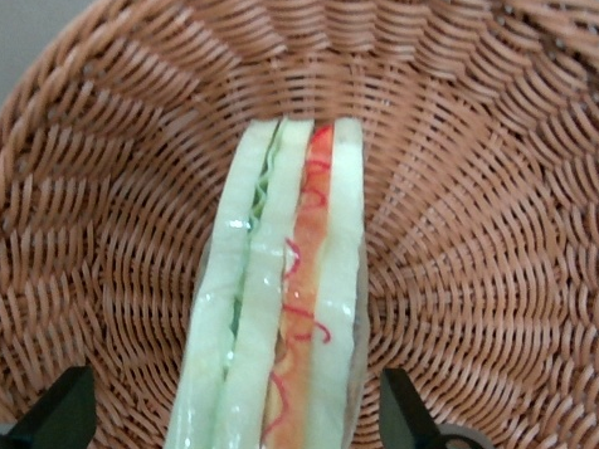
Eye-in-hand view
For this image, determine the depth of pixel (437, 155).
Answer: 8.3 inches
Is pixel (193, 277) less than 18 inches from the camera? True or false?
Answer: true
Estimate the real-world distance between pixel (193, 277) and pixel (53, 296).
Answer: 2.5 inches
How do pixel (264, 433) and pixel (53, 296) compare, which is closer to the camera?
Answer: pixel (264, 433)
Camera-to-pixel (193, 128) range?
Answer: 8.4 inches
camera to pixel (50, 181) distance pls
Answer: 7.7 inches
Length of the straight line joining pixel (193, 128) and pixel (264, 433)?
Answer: 5.3 inches
